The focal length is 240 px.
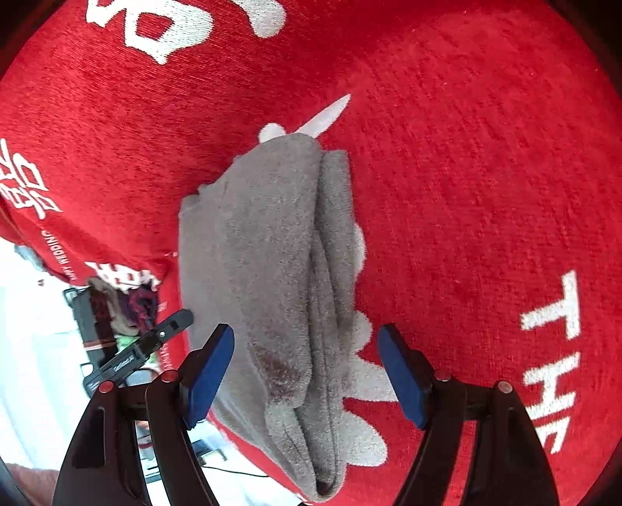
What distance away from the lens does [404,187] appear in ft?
0.389

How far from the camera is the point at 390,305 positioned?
12.6 cm

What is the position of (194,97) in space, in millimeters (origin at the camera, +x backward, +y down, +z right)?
(-143, -135, -90)

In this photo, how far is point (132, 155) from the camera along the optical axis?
182 mm

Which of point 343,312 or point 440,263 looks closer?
point 440,263

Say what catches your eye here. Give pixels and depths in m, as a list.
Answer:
- red cloth [466, 175]: 0.093 m

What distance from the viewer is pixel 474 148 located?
8.8 centimetres

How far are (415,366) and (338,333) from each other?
0.208 feet

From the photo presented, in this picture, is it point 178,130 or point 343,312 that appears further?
point 178,130

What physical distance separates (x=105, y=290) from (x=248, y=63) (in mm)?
1027

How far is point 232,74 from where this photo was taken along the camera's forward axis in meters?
0.133

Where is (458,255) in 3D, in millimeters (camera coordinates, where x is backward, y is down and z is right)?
(-98, -4, 74)

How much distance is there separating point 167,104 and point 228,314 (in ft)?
0.597

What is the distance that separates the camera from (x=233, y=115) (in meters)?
0.179

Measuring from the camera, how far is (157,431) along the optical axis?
0.153ft

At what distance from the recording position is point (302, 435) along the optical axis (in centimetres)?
12.5

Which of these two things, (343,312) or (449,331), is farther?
(343,312)

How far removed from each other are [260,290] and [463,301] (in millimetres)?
113
